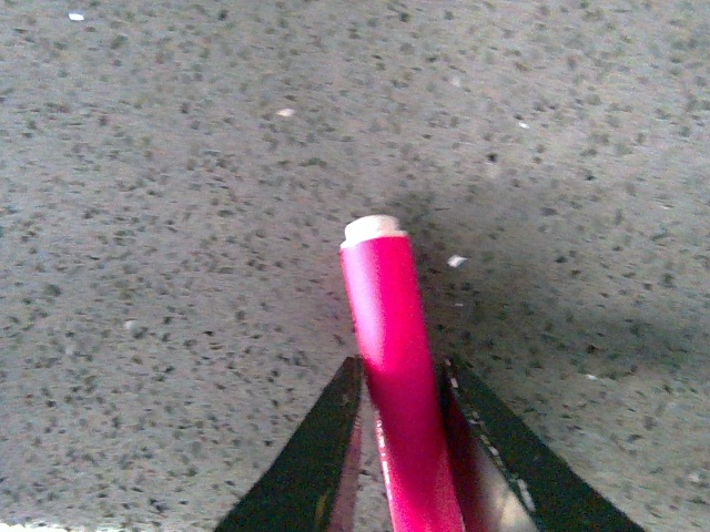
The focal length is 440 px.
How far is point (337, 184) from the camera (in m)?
0.109
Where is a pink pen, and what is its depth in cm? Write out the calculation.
Location: (375, 249)
Edge pixels: (367, 382), (432, 370)
Size in pixels = √((432 − 367)² + (382 − 370)²) = 66 px
Physical size ≈ 1.4 cm
Distance = focal length × physical size / size in pixels = 440 × 1.4 / 66 = 9.3 cm
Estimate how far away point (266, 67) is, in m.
0.113
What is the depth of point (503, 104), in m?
0.106
